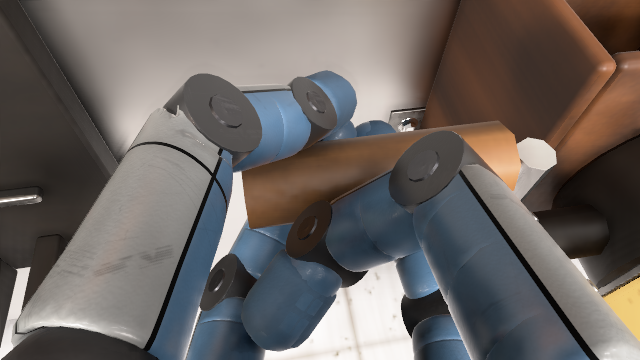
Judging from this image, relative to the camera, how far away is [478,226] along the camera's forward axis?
0.064 meters

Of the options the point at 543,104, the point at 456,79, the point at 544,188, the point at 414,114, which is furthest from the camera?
the point at 414,114

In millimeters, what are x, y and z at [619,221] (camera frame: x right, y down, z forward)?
(124, 17, 177)

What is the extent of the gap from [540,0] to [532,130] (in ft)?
0.168

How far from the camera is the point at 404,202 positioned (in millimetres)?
81

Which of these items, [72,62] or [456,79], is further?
[456,79]

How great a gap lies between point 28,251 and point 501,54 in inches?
13.69

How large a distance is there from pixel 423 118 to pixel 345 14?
106 millimetres

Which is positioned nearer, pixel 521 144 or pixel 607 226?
pixel 521 144

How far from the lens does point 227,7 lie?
21.0cm

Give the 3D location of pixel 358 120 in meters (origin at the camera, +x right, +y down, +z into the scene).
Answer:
(0.027, -0.041, 0.296)

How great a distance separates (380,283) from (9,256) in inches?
14.46

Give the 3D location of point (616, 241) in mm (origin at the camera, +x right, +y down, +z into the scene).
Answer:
(123, 25, 178)

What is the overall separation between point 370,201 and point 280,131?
0.024m

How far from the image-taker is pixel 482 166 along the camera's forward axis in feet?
0.262

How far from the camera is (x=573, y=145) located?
7.03 inches

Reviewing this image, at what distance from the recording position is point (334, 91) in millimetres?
117

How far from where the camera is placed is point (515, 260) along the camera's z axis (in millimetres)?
57

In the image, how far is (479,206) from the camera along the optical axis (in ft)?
0.219

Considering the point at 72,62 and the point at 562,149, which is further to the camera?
the point at 72,62

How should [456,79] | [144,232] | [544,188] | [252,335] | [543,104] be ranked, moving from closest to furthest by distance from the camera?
[144,232] → [252,335] → [543,104] → [544,188] → [456,79]

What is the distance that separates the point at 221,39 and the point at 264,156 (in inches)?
6.06

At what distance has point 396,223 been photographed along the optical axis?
8.5 cm
